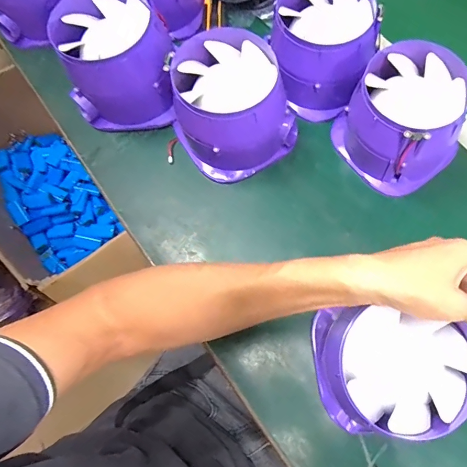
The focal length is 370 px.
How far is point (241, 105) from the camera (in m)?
0.396
